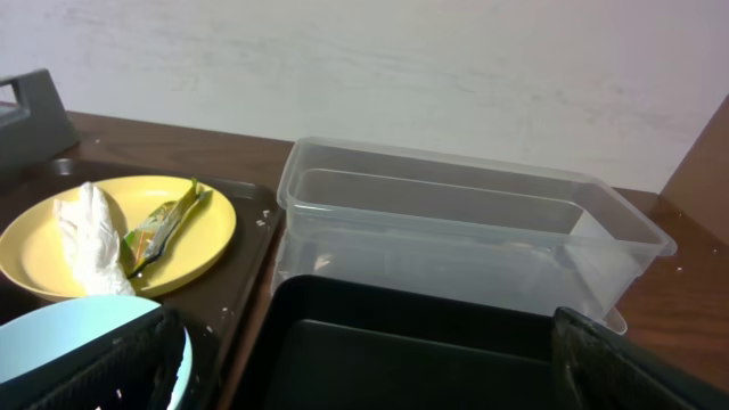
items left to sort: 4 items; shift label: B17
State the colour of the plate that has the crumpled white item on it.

The plate is yellow.

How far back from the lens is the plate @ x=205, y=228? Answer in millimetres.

364

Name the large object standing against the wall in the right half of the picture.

It is a clear plastic container.

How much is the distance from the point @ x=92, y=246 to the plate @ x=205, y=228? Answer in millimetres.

96

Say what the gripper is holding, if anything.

Nothing.

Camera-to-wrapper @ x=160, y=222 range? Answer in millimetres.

355

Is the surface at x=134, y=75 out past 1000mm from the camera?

No

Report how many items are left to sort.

4 items

